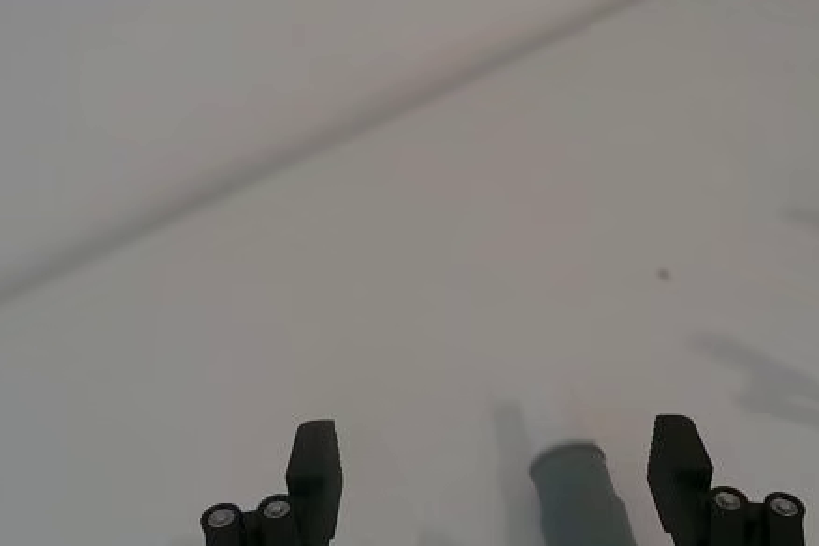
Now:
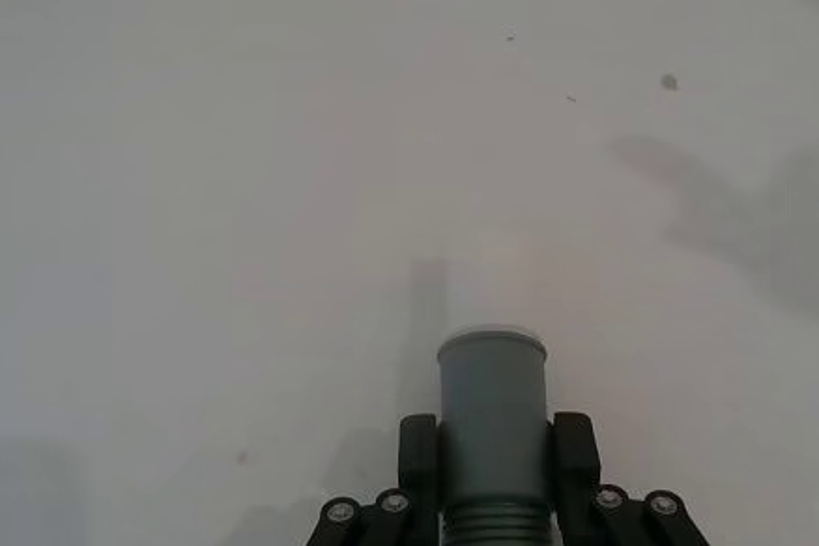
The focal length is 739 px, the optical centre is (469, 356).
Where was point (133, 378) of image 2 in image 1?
hidden
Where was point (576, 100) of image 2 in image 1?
[605, 311]
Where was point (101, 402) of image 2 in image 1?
hidden
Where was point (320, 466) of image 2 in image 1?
out of view
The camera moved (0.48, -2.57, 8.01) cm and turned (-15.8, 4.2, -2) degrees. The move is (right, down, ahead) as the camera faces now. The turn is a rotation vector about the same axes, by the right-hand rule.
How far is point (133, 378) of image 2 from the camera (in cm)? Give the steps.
Same point in image 1: hidden, so can't triangulate
Depth ~ 21.3 cm
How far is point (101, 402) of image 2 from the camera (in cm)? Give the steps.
Same point in image 1: hidden, so can't triangulate
Depth ~ 21.0 cm
